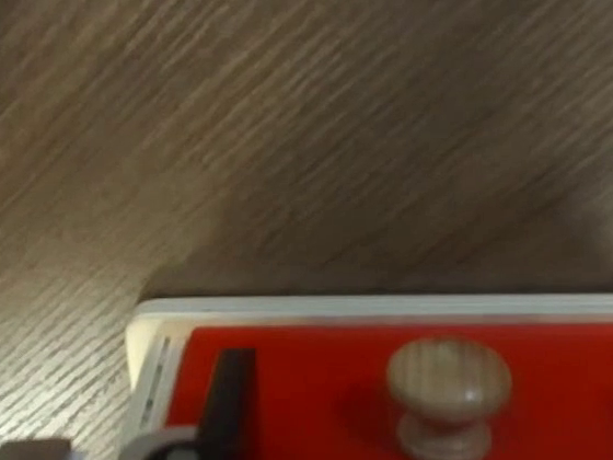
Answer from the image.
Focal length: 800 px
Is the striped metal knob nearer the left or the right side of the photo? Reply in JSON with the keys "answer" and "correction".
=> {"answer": "right", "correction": "The knob looks like wood, not metal."}
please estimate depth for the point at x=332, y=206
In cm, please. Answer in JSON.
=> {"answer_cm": 20.3}
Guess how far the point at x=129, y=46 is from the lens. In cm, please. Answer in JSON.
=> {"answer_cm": 19.0}
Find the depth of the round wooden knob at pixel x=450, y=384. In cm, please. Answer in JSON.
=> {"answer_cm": 14.9}
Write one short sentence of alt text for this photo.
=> A pale-edged object with a knob on top rests on a wood-grain surface.
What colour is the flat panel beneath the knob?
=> Bright red
